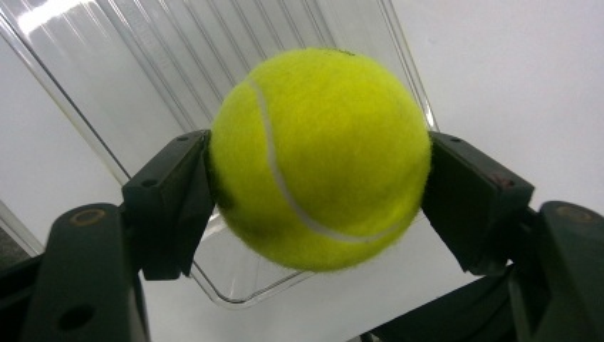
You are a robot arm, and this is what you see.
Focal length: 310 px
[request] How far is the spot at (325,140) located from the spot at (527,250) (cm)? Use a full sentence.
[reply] The distance separating the spot at (325,140) and the spot at (527,250) is roughly 5cm.
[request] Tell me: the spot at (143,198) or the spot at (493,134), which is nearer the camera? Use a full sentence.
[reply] Checking the spot at (143,198) against the spot at (493,134), the one with less depth is the spot at (143,198).
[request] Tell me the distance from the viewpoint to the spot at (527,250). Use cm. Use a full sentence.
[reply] The spot at (527,250) lies at roughly 7cm from the camera.
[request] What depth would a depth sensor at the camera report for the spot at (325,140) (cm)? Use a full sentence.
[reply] The spot at (325,140) has a depth from the camera of 6cm.
